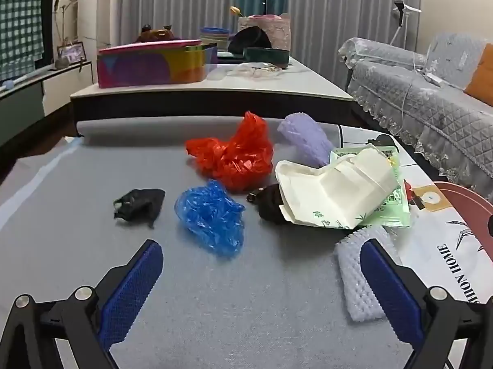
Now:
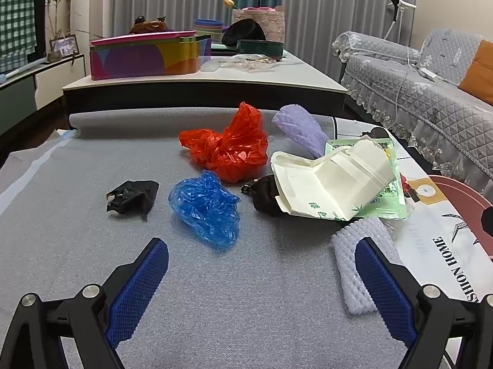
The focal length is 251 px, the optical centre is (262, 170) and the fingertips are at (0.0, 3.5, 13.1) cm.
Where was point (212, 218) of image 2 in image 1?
[217, 227]
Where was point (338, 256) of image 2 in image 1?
[341, 264]
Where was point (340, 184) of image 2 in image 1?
[344, 193]
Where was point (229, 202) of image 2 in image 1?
[234, 211]
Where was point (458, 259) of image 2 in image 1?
[463, 266]
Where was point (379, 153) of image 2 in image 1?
[383, 162]
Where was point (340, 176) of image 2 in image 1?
[344, 185]
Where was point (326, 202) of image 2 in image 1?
[330, 210]
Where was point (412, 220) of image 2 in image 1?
[417, 228]
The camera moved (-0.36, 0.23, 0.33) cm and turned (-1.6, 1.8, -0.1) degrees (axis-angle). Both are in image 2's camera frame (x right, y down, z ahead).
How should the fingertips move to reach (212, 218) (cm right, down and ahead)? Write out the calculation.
Same point in image 1: (217, 227)
Lens distortion: small
Corrected for the turn = (217, 227) rotated by (1.6, -1.8, 0.1) degrees = (209, 220)
Parallax in x = 209 - 212 = -3 px, too small to triangulate
Depth by eye ≈ 23.6 cm
Right of the camera = (x - centre x) · depth / focal length = (212 - 262) · 23.6 / 251 = -4.7 cm
Down from the camera = (y - centre y) · depth / focal length = (218 - 170) · 23.6 / 251 = 4.5 cm
From the fingertips = (right, down, depth) - fingertips = (-4.7, 4.5, 23.6) - (0.0, 3.5, 13.1) = (-4.7, 1.0, 10.5) cm
Would closing now pinch that exact spot? no
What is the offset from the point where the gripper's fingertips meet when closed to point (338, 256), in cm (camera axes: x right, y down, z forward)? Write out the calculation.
Same point in image 1: (341, 264)
Lens distortion: too large to triangulate
Depth by eye ≈ 21.6 cm
Right of the camera ≈ 7.0 cm
Down from the camera ≈ 7.9 cm
From the fingertips = (right, down, depth) - fingertips = (7.0, 7.9, 21.6) - (0.0, 3.5, 13.1) = (7.0, 4.4, 8.5) cm
Would closing now pinch that exact spot? no
